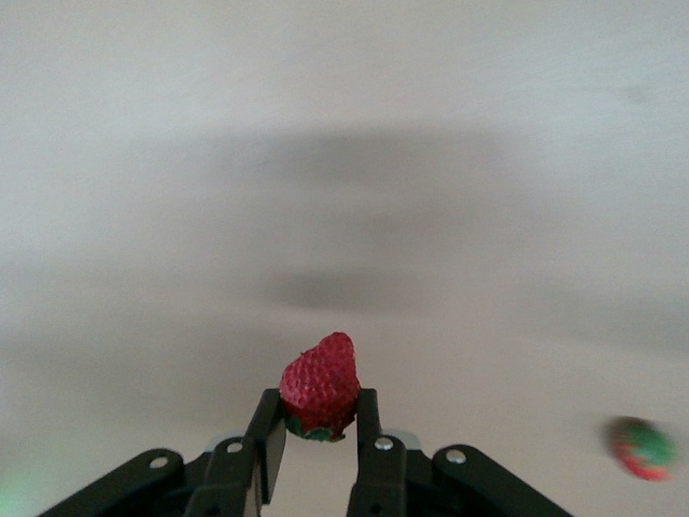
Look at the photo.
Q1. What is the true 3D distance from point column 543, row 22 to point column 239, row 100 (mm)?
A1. Looks like 199mm.

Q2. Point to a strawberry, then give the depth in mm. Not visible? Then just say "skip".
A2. column 321, row 388, 144mm

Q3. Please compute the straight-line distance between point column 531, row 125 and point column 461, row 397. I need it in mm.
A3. approx 197mm

